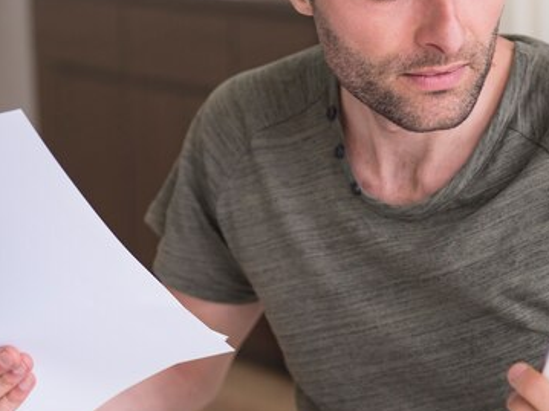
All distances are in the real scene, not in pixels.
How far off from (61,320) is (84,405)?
0.46 ft

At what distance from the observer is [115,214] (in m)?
4.33

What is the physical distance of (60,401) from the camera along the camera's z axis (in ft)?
4.15

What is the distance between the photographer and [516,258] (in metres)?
1.33

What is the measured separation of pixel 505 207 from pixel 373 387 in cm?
21

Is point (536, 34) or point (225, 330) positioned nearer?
point (225, 330)

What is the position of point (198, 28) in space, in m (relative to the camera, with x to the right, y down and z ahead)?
(-0.19, -0.44, 3.92)

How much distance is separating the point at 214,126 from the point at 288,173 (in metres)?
0.10

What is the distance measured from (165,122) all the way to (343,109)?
103 inches

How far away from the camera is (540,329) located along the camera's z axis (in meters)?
1.32

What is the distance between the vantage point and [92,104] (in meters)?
4.38

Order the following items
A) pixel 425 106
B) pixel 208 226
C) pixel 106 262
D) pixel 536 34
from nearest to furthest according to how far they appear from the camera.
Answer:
pixel 106 262 < pixel 425 106 < pixel 208 226 < pixel 536 34

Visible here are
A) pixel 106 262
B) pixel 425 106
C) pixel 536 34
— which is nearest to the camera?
pixel 106 262

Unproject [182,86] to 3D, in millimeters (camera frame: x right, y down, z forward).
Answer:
(-234, -305, 4015)

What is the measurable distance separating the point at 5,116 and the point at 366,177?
0.50 m

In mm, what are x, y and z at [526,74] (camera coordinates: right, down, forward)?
(224, -117, 1380)

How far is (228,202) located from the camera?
1521 millimetres

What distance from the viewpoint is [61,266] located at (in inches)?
43.8

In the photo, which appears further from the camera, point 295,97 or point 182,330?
point 295,97

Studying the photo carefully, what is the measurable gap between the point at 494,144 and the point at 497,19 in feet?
0.37

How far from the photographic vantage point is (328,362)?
1431 mm

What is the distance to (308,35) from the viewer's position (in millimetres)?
3555

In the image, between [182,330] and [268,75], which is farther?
[268,75]
